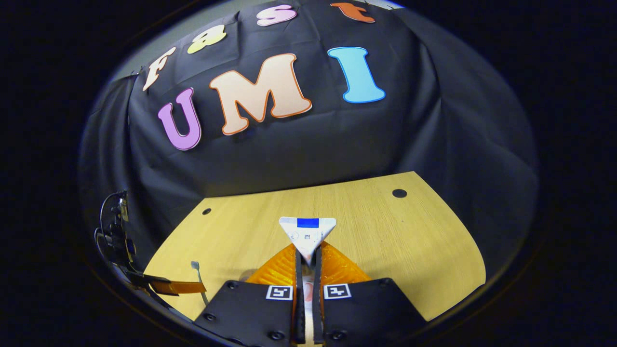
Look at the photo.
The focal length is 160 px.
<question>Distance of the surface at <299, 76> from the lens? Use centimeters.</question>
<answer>I'd estimate 41.1 centimeters.</answer>
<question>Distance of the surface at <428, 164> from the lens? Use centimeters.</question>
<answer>I'd estimate 55.3 centimeters.</answer>
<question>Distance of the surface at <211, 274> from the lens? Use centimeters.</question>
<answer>I'd estimate 25.8 centimeters.</answer>
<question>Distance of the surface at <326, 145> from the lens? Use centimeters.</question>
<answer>I'd estimate 53.9 centimeters.</answer>
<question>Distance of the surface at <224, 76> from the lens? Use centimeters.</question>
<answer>I'd estimate 38.3 centimeters.</answer>
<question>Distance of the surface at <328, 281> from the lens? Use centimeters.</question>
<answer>I'd estimate 7.5 centimeters.</answer>
